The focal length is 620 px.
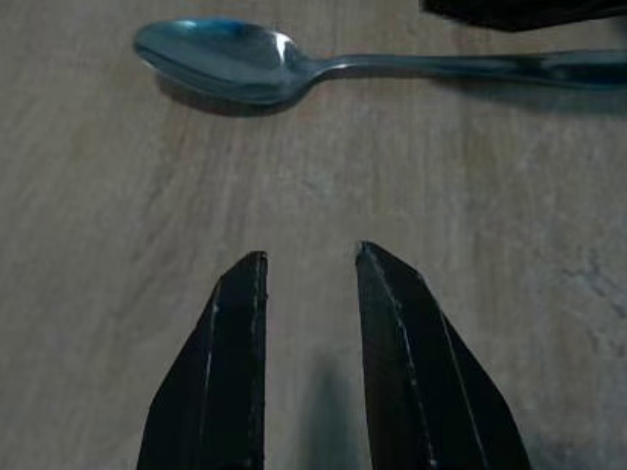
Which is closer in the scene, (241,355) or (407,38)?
(241,355)

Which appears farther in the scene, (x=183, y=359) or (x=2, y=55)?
(x=2, y=55)

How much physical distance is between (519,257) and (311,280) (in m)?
0.066

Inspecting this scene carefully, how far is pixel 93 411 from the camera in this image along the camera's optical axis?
178 mm

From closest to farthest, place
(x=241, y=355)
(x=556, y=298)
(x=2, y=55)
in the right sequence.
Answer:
(x=241, y=355) → (x=556, y=298) → (x=2, y=55)

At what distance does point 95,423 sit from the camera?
17.6cm

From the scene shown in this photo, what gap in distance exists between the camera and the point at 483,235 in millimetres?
208

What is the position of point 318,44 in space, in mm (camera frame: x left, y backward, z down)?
(-2, -247, -77)

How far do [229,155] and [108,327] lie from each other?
0.073 m

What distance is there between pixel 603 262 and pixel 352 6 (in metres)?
0.139

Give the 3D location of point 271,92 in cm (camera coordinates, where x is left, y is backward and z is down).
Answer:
(1.6, -23.0, -5.4)

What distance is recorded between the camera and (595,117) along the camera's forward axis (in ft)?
0.755

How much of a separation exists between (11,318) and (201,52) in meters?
0.119

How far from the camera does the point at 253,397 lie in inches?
2.83

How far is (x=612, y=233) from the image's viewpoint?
20.8 cm

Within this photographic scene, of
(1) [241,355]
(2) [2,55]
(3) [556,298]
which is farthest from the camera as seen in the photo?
(2) [2,55]

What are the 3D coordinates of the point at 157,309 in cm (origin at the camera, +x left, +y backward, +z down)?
(4.9, -19.2, 2.3)

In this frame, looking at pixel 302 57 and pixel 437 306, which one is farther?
pixel 302 57

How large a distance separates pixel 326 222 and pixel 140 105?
0.087 m

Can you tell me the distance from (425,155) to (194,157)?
0.269 feet

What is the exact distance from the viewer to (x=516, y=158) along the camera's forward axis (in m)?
0.221

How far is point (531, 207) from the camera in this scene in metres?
0.212

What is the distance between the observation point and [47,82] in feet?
0.778
